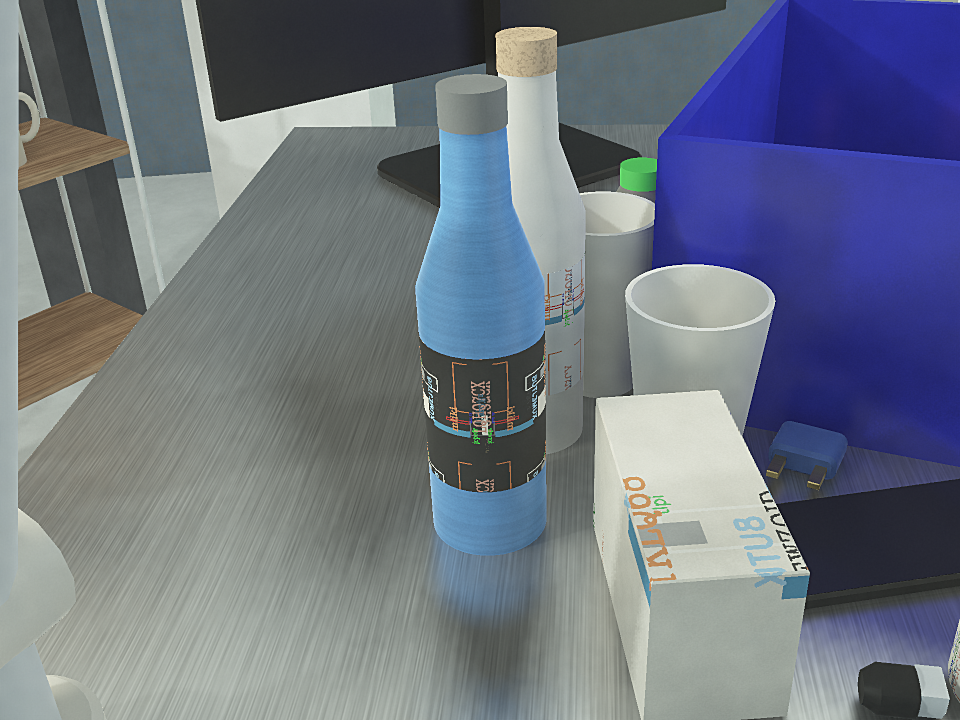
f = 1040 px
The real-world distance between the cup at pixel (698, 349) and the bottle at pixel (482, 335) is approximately 116 millimeters.
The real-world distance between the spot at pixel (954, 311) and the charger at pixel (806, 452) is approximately 105 millimeters.
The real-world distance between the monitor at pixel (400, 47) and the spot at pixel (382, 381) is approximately 349 millimeters.
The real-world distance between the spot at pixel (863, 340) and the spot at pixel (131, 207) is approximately 2652 millimeters.
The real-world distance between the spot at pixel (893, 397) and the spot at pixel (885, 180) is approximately 125 millimeters.
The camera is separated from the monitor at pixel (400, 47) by 884 millimeters.
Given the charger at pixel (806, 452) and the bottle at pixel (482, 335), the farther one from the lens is the charger.
